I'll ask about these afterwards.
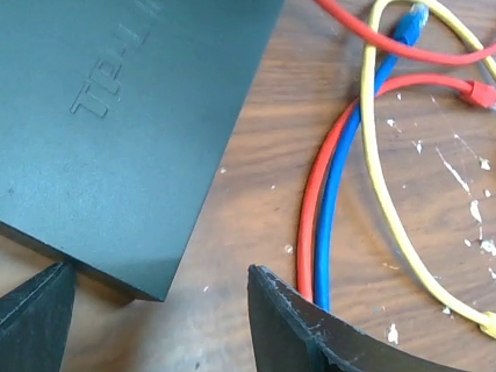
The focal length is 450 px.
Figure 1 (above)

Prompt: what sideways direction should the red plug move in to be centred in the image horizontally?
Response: Left.

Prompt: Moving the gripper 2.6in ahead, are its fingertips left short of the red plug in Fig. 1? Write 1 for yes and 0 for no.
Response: 1

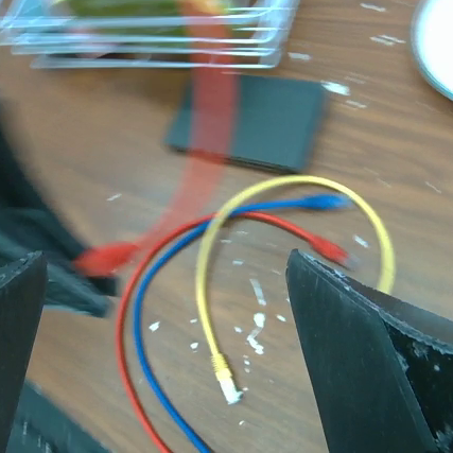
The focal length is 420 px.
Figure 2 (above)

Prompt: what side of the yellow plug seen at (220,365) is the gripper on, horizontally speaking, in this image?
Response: Left.

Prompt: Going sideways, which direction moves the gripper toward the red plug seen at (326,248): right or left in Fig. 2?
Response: Right.

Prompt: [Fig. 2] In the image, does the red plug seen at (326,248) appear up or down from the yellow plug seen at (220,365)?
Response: Up.

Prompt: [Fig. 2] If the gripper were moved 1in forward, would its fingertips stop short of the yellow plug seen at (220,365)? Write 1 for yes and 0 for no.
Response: 1

